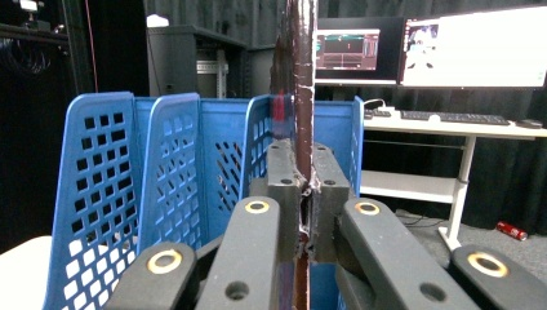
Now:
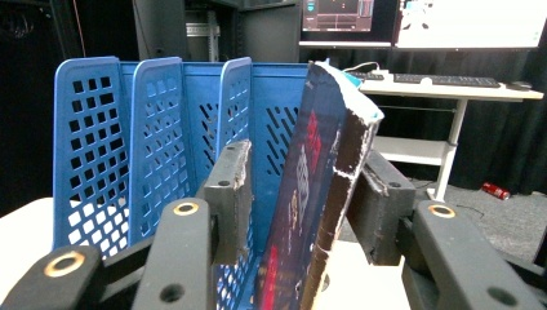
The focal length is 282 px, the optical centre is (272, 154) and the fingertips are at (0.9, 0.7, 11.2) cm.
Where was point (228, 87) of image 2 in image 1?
[253, 125]
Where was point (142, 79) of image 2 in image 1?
[159, 116]
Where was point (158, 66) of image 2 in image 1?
[175, 103]
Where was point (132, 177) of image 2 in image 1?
[141, 224]
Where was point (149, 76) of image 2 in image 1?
[166, 113]
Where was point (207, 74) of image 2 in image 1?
[225, 111]
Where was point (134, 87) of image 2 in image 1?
[151, 124]
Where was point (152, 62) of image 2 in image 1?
[170, 99]
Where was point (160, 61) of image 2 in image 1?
[178, 97]
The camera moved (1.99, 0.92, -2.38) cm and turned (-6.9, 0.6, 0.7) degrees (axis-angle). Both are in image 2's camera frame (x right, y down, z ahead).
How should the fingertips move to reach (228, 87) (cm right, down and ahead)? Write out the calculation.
Same point in image 1: (253, 125)
Lens distortion: small
Without the rotation = (253, 125) rotated by (6.9, -0.6, -0.7) degrees = (249, 90)
Parallax in x = 249 - 228 = 21 px
Pixels from centre = 249 - 272 = -23 px
Depth = (focal length * move right - pixels from centre * move ahead) / parallax = (282 * 1.99 - (-23) * (-2.38)) / 21 = (561.18 - 54.74) / 21 = 506.44 / 21 = 24.1 cm
Right of the camera = (x - centre x) * depth / focal length = (228 - 272) * 24.1 / 282 = -3.8 cm
Down from the camera = (y - centre y) * depth / focal length = (87 - 154) * 24.1 / 282 = -5.7 cm
From the fingertips = (right, down, depth) - fingertips = (-3.8, -5.7, 24.1) - (0.9, 0.7, 11.2) = (-4.7, -6.4, 12.9) cm
Between the fingers? no
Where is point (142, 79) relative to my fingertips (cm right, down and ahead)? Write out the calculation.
Same point in image 1: (159, 116)
Lens distortion: small, but the point shifts too little to triangulate reliably
Depth by eye ≈ 25.4 cm
Right of the camera ≈ -11.9 cm
Down from the camera ≈ -6.9 cm
From the fingertips = (right, down, depth) - fingertips = (-11.9, -6.9, 25.4) - (0.9, 0.7, 11.2) = (-12.8, -7.6, 14.2) cm
Between the fingers? no
